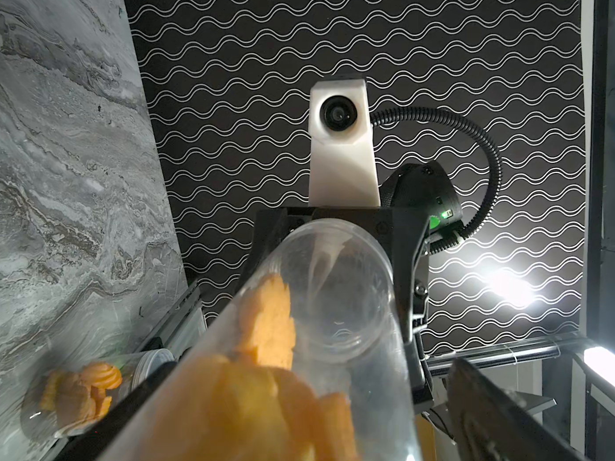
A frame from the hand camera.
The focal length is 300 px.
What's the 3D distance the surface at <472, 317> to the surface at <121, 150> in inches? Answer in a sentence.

A string stretched from the surface at <472, 317> to the surface at <121, 150> would measure 32.0 inches.

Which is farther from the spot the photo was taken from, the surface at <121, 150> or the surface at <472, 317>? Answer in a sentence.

Of the surface at <121, 150> and the surface at <472, 317>, the one farther from the camera is the surface at <472, 317>.

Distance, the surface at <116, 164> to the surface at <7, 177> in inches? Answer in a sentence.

Going straight from the surface at <116, 164> to the surface at <7, 177> covers 7.0 inches.

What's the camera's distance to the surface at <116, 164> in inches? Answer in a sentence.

In this image, the depth of the surface at <116, 164> is roughly 18.9 inches.

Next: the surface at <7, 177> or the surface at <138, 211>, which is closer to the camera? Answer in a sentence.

Comparing how far the surface at <7, 177> and the surface at <138, 211> are from the camera, the nearer is the surface at <7, 177>.

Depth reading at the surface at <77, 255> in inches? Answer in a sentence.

The estimated depth of the surface at <77, 255> from the camera is 15.3 inches.

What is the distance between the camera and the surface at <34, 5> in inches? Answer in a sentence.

From the viewpoint of this photo, the surface at <34, 5> is 13.9 inches away.

